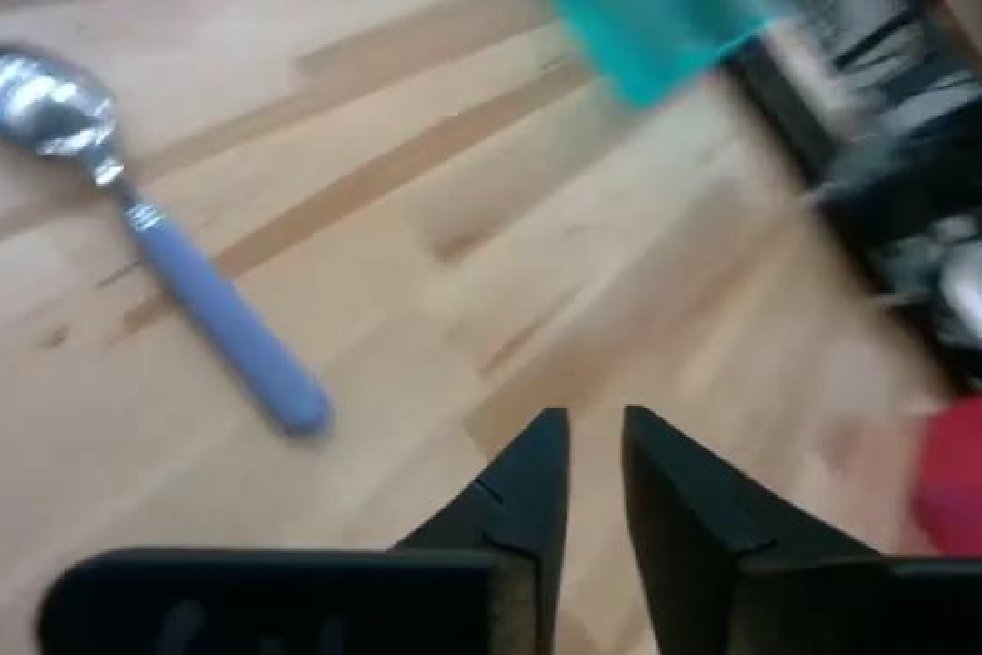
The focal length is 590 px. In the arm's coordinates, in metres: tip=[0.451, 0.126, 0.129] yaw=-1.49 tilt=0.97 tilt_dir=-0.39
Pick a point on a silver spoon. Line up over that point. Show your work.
Silver spoon: pixel (39, 100)
Spot straight below the gripper: (372, 533)
Offset right in the image ~ -0.133 m
Offset up in the image ~ 0.124 m
Image right, in the arm's axes = (cos(yaw), sin(yaw)) = (cos(-1.49), sin(-1.49)) = (0.081, -0.997)
Image up, in the arm's axes = (-sin(yaw), cos(yaw)) = (0.997, 0.081)
Move = offset right * image right + offset up * image up = -0.133 * (0.081, -0.997) + 0.124 * (0.997, 0.081) = (0.113, 0.143) m
Target = tip + move = (0.451, 0.126) + (0.113, 0.143) = (0.564, 0.269) m
Length of the move = sqrt(0.113**2 + 0.143**2) = 0.182 m
Lined up already (within 0.02 m)? 0.182 >= 0.02, so no
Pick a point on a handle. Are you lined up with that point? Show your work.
Handle: pixel (284, 388)
Spot straight below the gripper: (372, 533)
Offset right in the image ~ -0.040 m
Offset up in the image ~ 0.044 m
Image right, in the arm's axes = (cos(yaw), sin(yaw)) = (cos(-1.49), sin(-1.49)) = (0.081, -0.997)
Image up, in the arm's axes = (-sin(yaw), cos(yaw)) = (0.997, 0.081)
Move = offset right * image right + offset up * image up = -0.040 * (0.081, -0.997) + 0.044 * (0.997, 0.081) = (0.041, 0.043) m
Target = tip + move = (0.451, 0.126) + (0.041, 0.043) = (0.492, 0.169) m
Length of the move = sqrt(0.041**2 + 0.043**2) = 0.059 m
Lined up (within 0.02 m)? 0.059 >= 0.02, so no
